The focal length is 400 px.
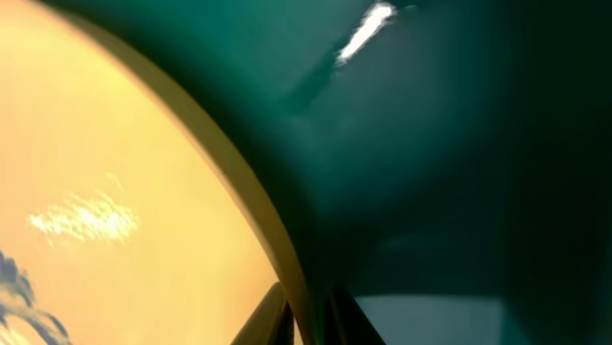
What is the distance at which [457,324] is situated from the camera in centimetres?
9.5

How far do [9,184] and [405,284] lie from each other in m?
0.125

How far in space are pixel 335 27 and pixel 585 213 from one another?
0.060 m

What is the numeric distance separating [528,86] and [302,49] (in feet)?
0.142

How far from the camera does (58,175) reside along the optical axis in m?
0.116

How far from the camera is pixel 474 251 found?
3.41 inches

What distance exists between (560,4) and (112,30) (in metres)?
0.091

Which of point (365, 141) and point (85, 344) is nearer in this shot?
point (365, 141)

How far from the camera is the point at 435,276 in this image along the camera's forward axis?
3.63 inches

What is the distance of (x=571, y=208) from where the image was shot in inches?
3.00

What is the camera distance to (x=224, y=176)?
0.092 m

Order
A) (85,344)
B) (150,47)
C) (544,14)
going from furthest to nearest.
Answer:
(85,344), (150,47), (544,14)

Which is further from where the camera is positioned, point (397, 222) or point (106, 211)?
point (106, 211)

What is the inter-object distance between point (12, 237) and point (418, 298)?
13.4 cm

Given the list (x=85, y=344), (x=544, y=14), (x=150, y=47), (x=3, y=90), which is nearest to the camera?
(x=544, y=14)

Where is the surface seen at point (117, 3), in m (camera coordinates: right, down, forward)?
(-0.042, -0.038, 0.088)

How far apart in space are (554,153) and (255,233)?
2.53 inches

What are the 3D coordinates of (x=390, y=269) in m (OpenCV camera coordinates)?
(0.020, 0.023, 0.096)

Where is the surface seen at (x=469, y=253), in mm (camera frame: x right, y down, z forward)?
(36, 17, 87)

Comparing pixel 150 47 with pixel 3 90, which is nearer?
pixel 150 47

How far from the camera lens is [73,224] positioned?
12.2cm

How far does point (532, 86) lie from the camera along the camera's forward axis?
70 mm

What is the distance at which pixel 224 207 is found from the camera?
97 millimetres
